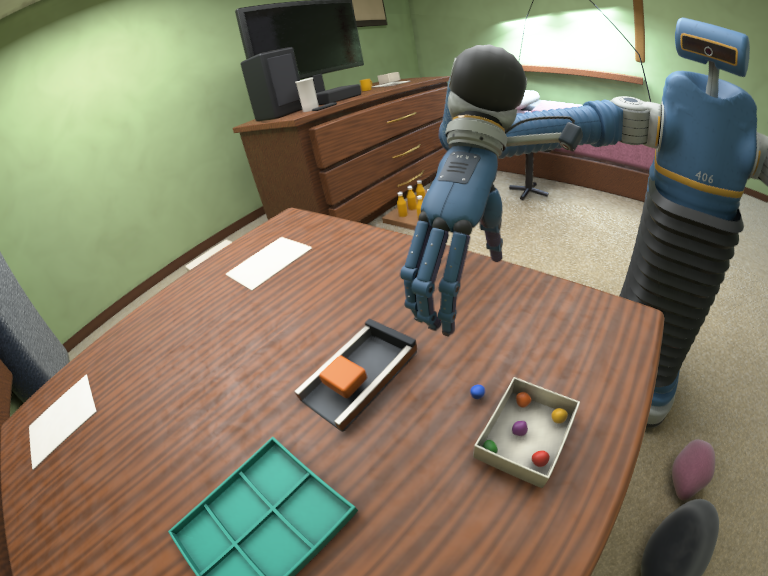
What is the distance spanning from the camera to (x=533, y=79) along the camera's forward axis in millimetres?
3527

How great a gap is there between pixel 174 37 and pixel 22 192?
1.724 meters

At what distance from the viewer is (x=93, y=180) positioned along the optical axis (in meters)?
1.951

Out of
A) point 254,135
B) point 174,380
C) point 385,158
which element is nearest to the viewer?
point 174,380

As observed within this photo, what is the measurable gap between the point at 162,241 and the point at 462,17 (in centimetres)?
439.5

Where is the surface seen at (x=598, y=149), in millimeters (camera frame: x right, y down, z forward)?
(1888, -1219, 2506)

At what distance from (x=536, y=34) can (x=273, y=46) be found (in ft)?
10.306

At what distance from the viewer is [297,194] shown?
2360 mm

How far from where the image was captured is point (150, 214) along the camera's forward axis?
2437 mm

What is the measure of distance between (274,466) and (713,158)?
48.13 inches

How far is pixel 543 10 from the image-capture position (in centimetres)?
286.7

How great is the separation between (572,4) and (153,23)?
420.6 cm

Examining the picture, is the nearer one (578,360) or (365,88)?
(578,360)

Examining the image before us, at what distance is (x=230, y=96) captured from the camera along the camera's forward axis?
103.48 inches

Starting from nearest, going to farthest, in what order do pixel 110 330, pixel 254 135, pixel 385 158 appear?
pixel 110 330 < pixel 254 135 < pixel 385 158

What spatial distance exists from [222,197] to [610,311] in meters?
3.174

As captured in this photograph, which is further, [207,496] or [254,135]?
[254,135]

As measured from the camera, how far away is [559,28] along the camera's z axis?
290.1 centimetres

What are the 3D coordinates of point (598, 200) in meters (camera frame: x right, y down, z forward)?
(1.854, -0.756, 2.563)

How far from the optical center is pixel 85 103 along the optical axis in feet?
5.495

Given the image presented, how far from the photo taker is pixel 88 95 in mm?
1668

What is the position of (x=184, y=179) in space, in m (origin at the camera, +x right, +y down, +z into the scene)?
(-1.727, -0.939, 2.585)

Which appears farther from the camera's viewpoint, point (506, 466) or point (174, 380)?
point (174, 380)
